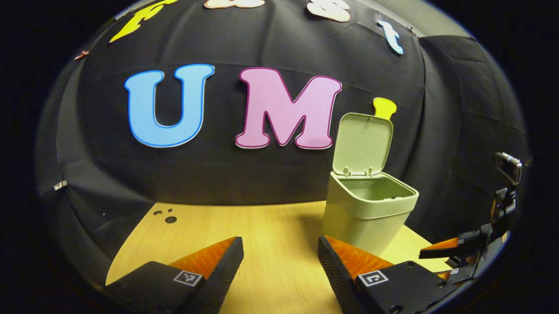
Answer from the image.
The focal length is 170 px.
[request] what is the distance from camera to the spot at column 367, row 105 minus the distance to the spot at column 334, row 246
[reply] Subtracting the depth of the spot at column 334, row 246 from that of the spot at column 367, row 105 gives 45.9 cm.
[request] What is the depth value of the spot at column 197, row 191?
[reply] Measured from the camera, the spot at column 197, row 191 is 61.0 cm away.
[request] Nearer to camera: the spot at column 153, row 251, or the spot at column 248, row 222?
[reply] Looking at the spot at column 153, row 251 and the spot at column 248, row 222, the camera sits closer to the spot at column 153, row 251.
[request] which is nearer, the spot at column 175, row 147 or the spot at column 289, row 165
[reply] Looking at the spot at column 175, row 147 and the spot at column 289, row 165, the camera sits closer to the spot at column 175, row 147.
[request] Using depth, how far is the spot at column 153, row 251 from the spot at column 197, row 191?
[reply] The spot at column 197, row 191 lies at a distance from the spot at column 153, row 251 of about 33.9 cm.
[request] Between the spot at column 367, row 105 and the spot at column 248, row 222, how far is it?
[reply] Taking depth into account, the spot at column 248, row 222 and the spot at column 367, row 105 are 71.0 cm apart.
